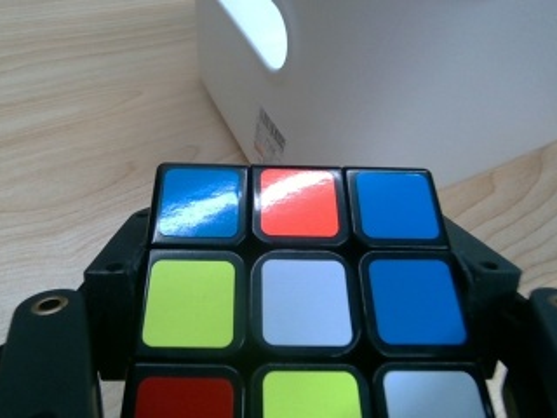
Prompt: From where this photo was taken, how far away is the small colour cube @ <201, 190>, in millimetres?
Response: Looks like 83 millimetres.

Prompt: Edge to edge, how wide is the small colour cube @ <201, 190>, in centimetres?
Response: Roughly 2 centimetres.

